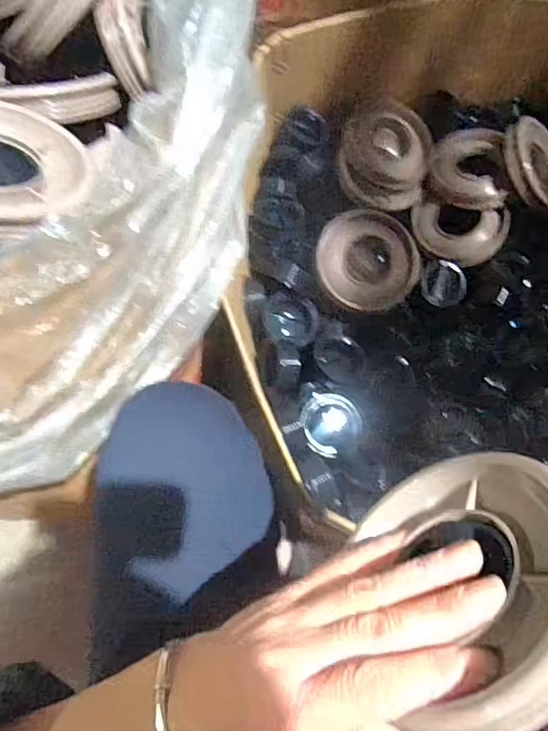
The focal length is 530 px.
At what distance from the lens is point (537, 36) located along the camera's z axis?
28.14 inches

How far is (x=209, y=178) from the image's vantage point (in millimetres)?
487

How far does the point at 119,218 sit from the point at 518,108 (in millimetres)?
716

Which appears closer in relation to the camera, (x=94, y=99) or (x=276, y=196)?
(x=94, y=99)

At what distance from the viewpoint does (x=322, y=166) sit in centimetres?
76.0

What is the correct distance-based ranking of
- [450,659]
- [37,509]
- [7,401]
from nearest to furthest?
[450,659] < [7,401] < [37,509]

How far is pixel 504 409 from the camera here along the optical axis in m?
0.629

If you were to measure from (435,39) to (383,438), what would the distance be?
1.774ft

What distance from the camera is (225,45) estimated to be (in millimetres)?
369

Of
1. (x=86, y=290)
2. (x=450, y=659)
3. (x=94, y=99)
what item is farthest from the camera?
(x=94, y=99)

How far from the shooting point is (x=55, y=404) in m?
0.416

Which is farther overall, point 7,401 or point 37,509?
point 37,509

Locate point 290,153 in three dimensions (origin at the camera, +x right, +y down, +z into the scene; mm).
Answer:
(24, -304, 760)

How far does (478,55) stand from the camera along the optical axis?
739mm

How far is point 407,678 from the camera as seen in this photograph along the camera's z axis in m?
0.191

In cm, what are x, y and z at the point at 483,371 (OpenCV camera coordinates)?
(26.2, 0.8, 65.8)

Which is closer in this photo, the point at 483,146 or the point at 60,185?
the point at 60,185

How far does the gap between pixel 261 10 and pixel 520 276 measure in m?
0.527

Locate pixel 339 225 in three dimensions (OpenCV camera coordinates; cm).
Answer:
(8.4, -17.9, 67.6)

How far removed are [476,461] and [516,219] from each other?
23.53 inches

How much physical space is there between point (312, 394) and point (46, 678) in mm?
404

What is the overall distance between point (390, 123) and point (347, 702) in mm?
742

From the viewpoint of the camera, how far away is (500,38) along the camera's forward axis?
0.721 m
